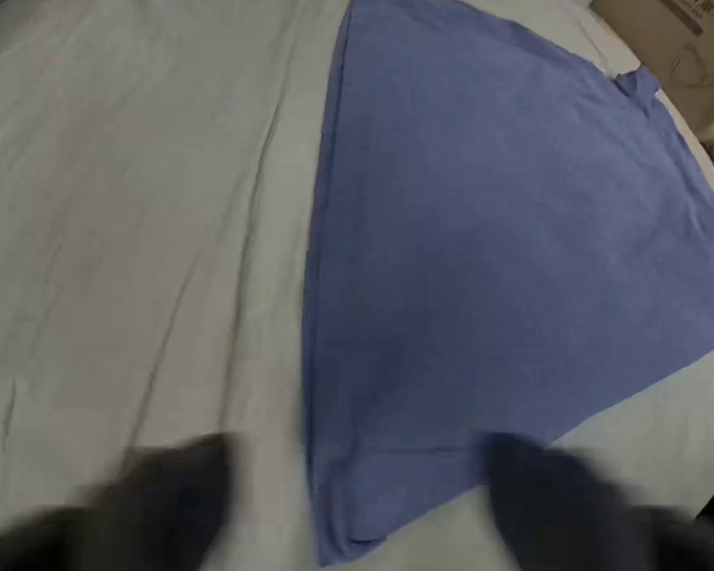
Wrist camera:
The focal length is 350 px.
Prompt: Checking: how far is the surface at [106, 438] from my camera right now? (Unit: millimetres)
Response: About 118 millimetres.

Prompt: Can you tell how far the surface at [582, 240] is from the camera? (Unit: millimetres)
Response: 230 millimetres or so.

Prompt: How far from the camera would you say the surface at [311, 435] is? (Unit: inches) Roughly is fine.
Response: 6 inches.

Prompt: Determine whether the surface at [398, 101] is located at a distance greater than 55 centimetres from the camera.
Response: no

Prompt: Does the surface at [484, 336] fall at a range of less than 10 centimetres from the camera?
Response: no

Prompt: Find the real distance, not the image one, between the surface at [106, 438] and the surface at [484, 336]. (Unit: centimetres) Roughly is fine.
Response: 19 centimetres

